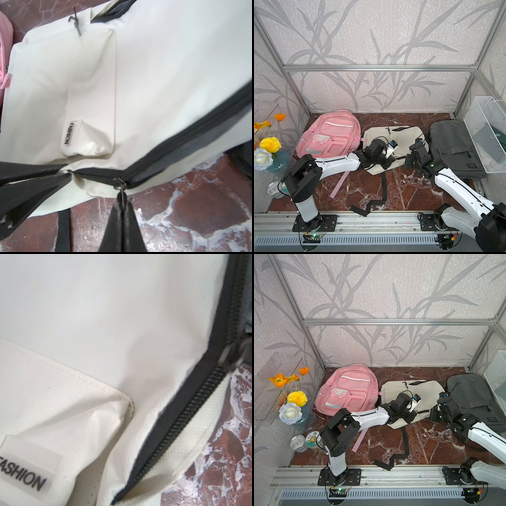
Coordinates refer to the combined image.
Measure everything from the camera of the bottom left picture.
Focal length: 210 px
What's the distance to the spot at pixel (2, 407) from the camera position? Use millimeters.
~114mm

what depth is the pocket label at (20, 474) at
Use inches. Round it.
~4in

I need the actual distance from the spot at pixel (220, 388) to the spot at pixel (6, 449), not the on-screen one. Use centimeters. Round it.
~11cm

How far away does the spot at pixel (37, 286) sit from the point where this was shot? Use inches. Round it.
~6in

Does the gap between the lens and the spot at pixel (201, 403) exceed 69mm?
Yes

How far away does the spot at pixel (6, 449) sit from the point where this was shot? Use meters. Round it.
~0.10m

